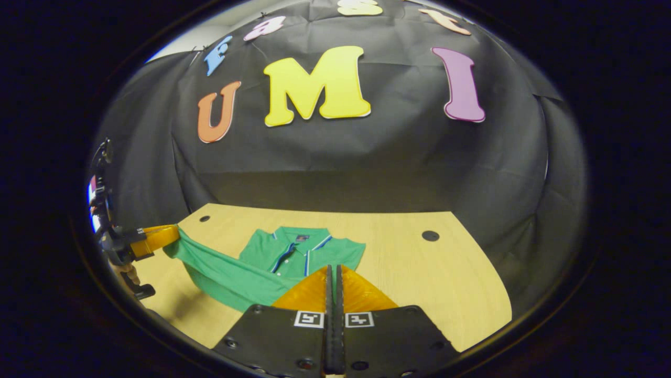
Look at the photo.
> What distance separates point <411, 146> from the camera?
Approx. 431 mm.
> What distance separates point <336, 310> from the camera?
Approx. 75 mm.
> What distance separates point <366, 111> from the camera?
Approx. 425 mm.
> What distance separates point <333, 220> from the camera?
Approx. 544 mm.
> What distance separates point <450, 168> from the camera?
Approx. 433 mm.
